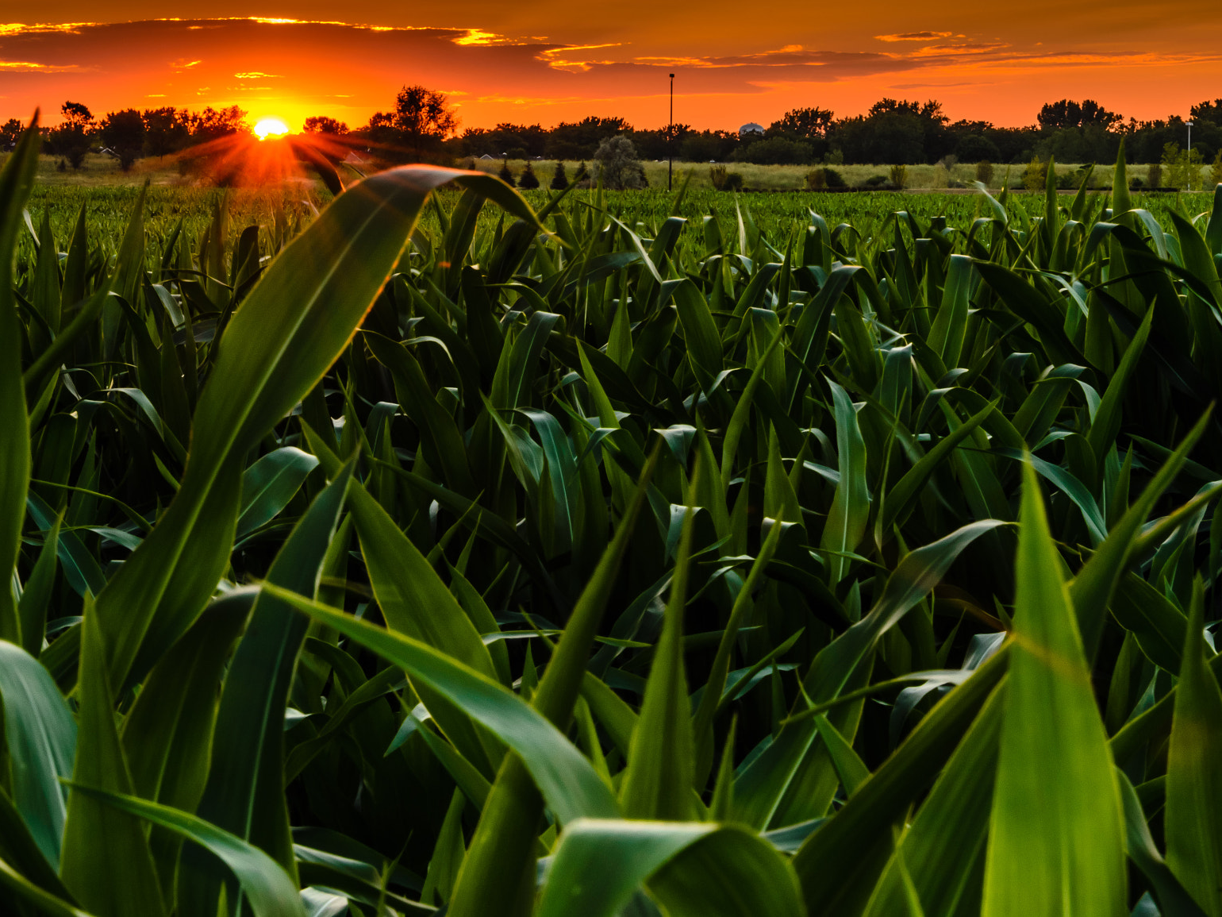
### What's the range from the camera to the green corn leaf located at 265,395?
40.4 inches

